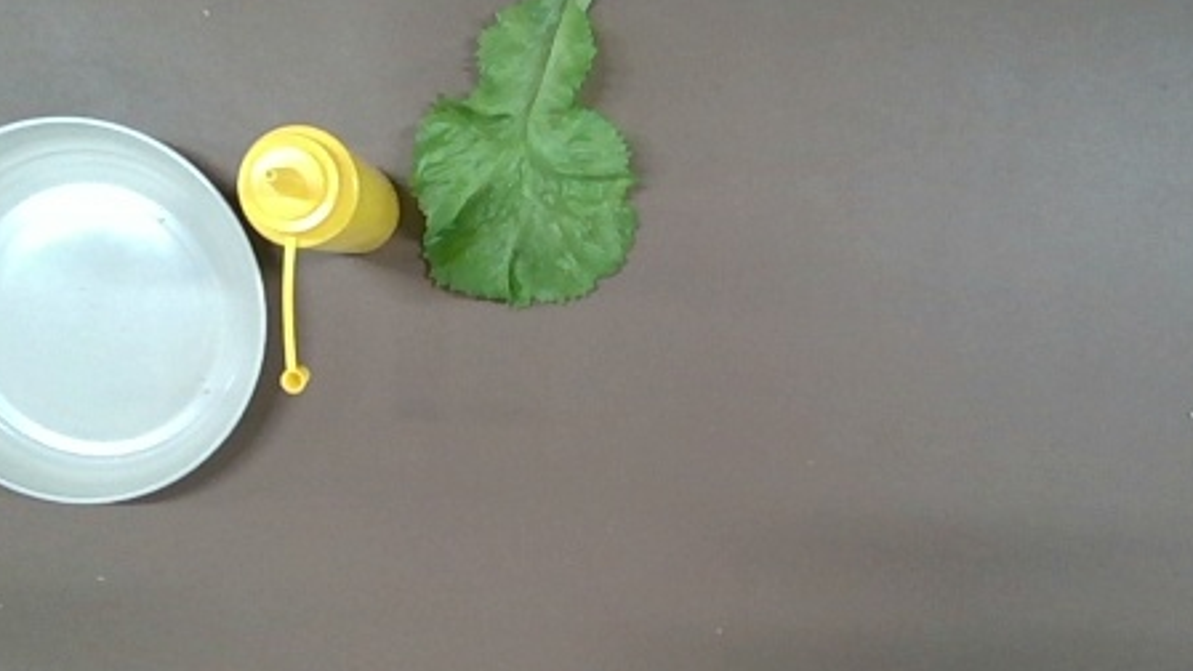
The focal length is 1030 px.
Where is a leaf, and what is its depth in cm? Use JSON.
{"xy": [520, 177], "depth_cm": 53.1}
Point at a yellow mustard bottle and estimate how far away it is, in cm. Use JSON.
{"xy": [312, 195], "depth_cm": 39.5}
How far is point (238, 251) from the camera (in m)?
0.527
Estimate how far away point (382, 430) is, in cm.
56.0
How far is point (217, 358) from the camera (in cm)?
54.8
